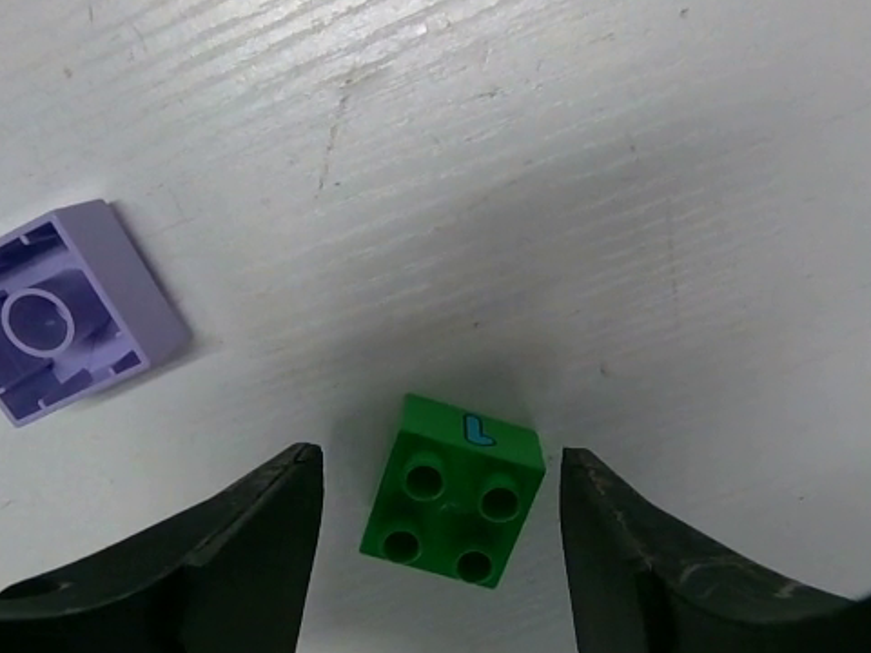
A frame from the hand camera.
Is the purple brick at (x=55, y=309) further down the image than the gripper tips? No.
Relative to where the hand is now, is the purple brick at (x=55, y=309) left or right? Left.
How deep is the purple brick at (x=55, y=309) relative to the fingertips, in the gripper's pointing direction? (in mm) 16 millimeters.
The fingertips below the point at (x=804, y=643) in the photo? No.
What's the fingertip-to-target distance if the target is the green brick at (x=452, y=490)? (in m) 0.007 meters.
